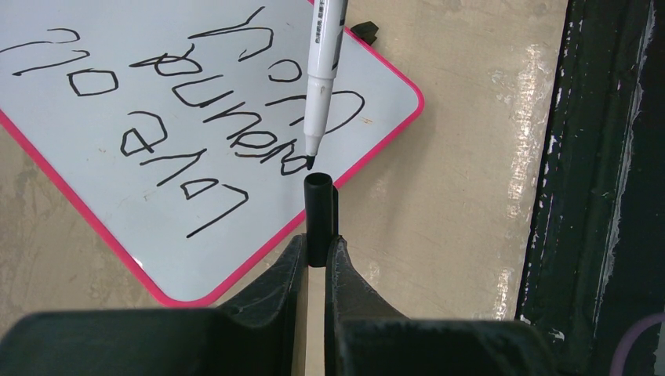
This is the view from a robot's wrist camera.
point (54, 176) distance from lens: 21.8 cm
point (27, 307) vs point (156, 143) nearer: point (156, 143)
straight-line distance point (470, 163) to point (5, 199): 59.4 cm
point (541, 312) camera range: 31.2 cm
